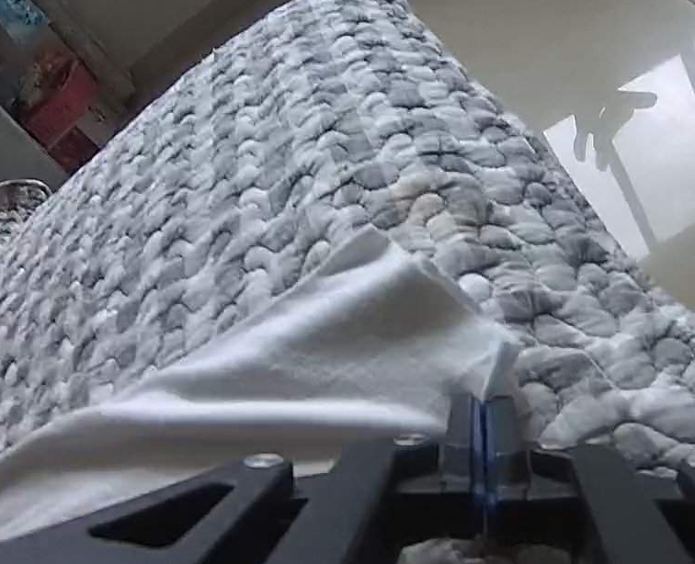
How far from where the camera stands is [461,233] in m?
0.230

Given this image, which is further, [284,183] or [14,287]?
[14,287]

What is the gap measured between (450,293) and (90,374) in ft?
0.671

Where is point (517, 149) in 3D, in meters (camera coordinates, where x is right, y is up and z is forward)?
(0.070, 0.056, 0.276)

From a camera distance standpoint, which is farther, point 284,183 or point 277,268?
point 284,183

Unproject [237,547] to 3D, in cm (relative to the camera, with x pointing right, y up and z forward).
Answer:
(-1.3, -3.0, 7.3)

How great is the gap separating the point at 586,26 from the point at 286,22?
2.228ft

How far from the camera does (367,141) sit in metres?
0.288

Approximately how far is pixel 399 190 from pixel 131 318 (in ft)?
0.481

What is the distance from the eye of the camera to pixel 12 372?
1.268ft

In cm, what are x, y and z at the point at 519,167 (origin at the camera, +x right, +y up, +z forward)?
(6.8, 4.6, 26.3)

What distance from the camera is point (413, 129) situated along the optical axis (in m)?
0.288

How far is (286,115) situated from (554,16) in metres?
0.847

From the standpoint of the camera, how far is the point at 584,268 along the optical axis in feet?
0.719

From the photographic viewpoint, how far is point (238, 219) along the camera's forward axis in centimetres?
30.7

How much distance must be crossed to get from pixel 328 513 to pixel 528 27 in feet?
3.651

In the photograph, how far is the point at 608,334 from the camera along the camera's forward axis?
0.623 ft

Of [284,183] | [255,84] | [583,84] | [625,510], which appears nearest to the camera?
[625,510]

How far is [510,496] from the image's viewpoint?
0.295 ft

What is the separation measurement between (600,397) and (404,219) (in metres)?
0.103

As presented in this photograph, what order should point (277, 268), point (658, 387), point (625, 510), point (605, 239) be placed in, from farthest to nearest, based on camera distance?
point (277, 268) > point (605, 239) > point (658, 387) > point (625, 510)

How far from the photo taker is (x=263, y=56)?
43.4cm

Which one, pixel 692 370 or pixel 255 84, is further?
pixel 255 84
